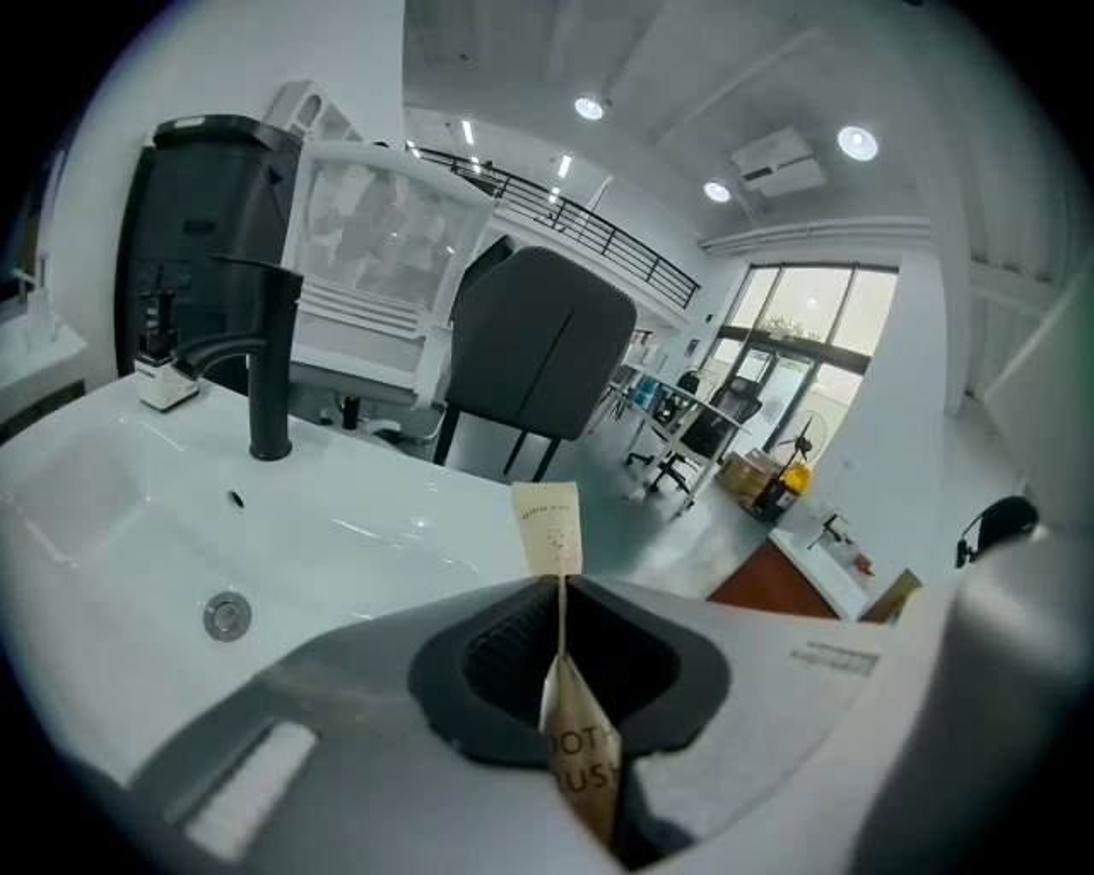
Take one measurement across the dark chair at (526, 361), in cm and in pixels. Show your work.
Actual size ~ 36.9 cm
Endpoints: (449, 349), (611, 376)
Size in the image = sqrt((611 - 449)**2 + (376 - 349)**2) = 164 px
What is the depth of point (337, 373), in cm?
45.2
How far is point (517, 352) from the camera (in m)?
0.517
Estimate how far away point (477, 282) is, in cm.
45.8
